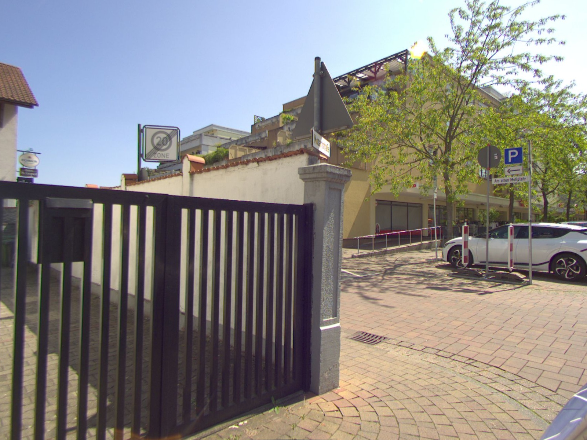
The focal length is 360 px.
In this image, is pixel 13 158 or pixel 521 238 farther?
pixel 13 158

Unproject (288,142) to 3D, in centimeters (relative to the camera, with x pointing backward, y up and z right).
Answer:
(-2029, 417, -26)

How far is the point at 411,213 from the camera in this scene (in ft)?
79.6

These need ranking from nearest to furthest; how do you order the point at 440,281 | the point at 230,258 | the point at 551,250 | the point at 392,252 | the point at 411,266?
the point at 230,258 < the point at 440,281 < the point at 551,250 < the point at 411,266 < the point at 392,252

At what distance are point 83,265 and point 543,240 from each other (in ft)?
39.6

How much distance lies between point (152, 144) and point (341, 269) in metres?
7.07

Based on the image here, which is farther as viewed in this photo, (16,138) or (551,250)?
(16,138)

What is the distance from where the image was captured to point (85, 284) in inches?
310

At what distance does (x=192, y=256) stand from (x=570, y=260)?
33.7ft

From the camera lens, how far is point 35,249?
1.77 metres

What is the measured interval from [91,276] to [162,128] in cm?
355

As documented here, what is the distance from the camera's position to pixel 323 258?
15.2 metres

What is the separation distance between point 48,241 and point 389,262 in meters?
12.5

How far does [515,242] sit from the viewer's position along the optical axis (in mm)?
10897

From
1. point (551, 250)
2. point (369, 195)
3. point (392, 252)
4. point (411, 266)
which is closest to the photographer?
point (551, 250)

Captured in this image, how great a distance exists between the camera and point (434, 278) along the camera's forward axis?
9.83 metres

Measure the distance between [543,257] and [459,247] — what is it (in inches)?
92.5

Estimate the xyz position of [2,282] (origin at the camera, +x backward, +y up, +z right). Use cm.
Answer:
(-948, -157, -757)

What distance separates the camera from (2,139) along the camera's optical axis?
17106 mm

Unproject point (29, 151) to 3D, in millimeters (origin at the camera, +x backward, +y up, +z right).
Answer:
(-17968, 3263, -13038)

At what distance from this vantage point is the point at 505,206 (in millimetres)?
35713

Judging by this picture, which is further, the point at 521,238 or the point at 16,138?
the point at 16,138

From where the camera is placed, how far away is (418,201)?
24434mm
